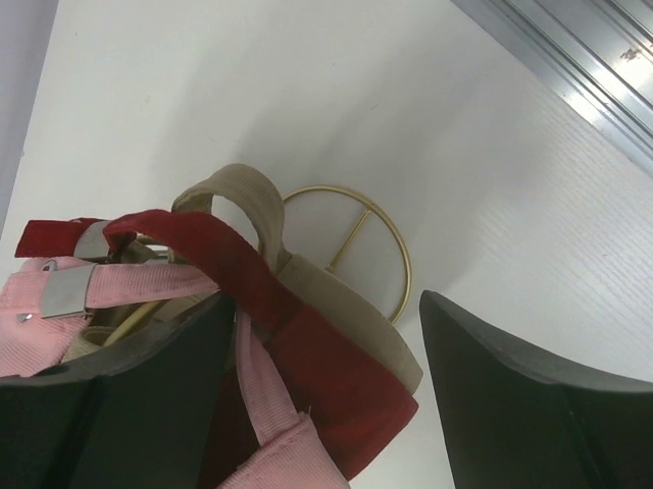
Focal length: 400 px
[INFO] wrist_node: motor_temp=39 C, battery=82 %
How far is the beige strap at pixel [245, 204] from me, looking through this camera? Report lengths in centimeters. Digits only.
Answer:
14.0
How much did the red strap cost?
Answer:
The photo can't tell that.
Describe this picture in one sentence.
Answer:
Red, pink and beige fabric straps with metal clips lie bunched up on a white surface, near the dark fingers of a gripper.
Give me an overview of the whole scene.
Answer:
A bundle of red, pink and beige straps, some with silver metal clips, rests on a pale surface with a thin gold-coloured ring partly behind it. Two dark gripper fingers reach in from the bottom of the view. A ridged silver metal strip runs across the upper right corner.
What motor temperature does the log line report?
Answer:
39 C
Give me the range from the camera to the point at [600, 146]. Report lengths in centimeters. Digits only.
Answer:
24.0
